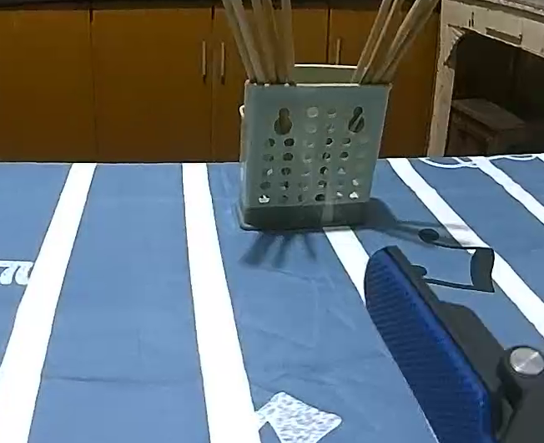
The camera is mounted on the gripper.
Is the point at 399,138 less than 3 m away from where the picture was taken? yes
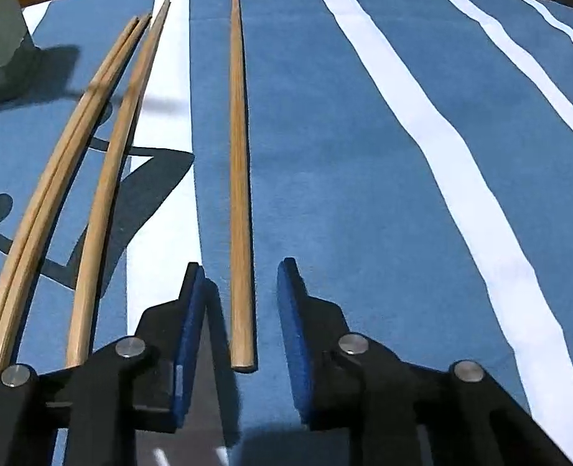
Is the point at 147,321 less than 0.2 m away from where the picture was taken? yes
